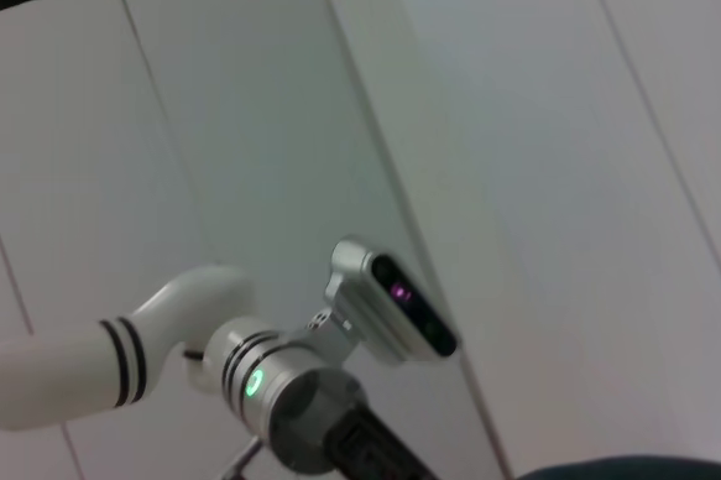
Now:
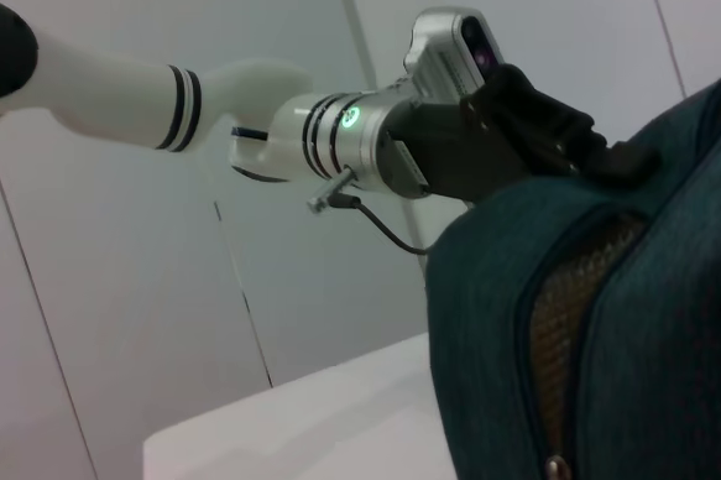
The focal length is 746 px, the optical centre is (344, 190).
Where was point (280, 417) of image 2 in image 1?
out of view
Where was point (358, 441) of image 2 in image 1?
out of view
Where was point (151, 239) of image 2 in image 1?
[194, 414]
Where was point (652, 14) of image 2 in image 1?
[693, 225]
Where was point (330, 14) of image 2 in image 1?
[366, 169]
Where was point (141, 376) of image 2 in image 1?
out of view
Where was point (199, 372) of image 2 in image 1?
out of view
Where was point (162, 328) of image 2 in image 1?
out of view
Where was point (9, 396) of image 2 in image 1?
out of view
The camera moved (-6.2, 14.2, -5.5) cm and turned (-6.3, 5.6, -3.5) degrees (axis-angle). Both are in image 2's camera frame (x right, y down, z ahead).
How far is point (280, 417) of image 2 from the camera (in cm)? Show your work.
Same point in image 1: out of view, so can't triangulate
Depth by eye ≈ 63.9 cm
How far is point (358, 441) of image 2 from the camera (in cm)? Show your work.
Same point in image 1: out of view, so can't triangulate
Depth by eye ≈ 54.5 cm
